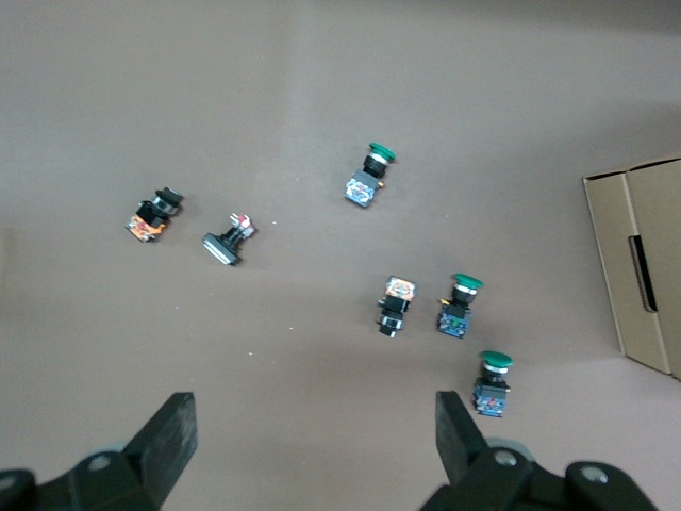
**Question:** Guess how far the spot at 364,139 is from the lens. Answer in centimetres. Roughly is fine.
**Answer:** About 54 centimetres from the camera.

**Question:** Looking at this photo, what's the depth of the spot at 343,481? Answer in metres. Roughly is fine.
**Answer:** I'd say 0.57 metres.

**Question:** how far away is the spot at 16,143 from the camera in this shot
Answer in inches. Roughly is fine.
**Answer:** I'd say 23 inches.

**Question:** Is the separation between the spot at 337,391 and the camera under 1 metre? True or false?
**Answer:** true

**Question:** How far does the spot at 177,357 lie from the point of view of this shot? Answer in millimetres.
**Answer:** The camera is 575 millimetres from the spot at 177,357.

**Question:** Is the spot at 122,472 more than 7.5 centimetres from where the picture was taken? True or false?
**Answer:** true

